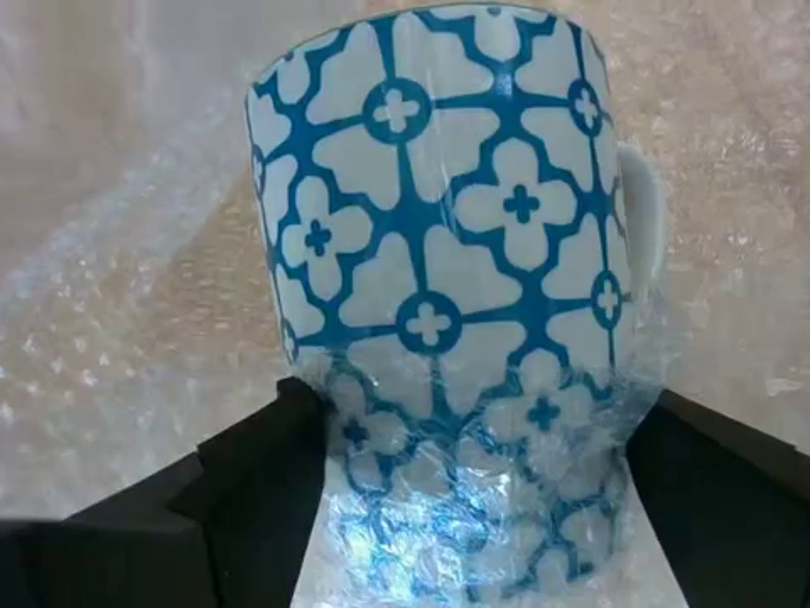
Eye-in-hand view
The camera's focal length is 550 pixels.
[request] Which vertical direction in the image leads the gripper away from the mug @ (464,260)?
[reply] down
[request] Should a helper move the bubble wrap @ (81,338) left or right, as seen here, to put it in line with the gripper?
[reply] right
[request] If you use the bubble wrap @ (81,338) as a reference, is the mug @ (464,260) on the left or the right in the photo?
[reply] right
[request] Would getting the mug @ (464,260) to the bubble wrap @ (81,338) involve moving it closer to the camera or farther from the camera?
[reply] farther
